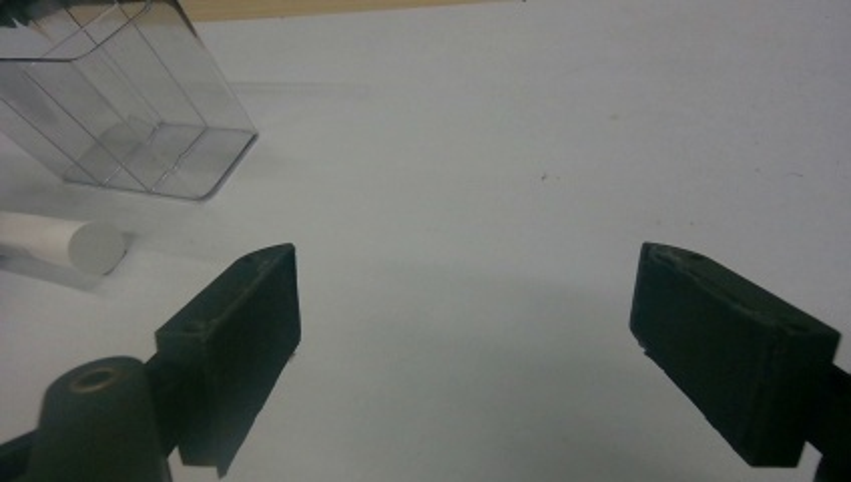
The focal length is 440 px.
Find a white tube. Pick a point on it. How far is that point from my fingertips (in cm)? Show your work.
Where the fingertips would meet: pixel (459, 265), depth ≈ 11.2 cm
White tube: pixel (79, 246), depth ≈ 20.5 cm
Ahead = object depth − fingertip depth = 20.5 − 11.2 = 9.3 cm
Right of the fingertips ≈ -17.2 cm
Down from the fingertips ≈ -0.4 cm
Total distance = √(ahead² + right² + down²) = √(9.3² + (-17.2)² + (-0.4)²) = 19.6 cm
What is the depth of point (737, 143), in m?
0.192
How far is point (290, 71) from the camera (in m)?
0.307
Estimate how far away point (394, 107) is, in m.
0.256
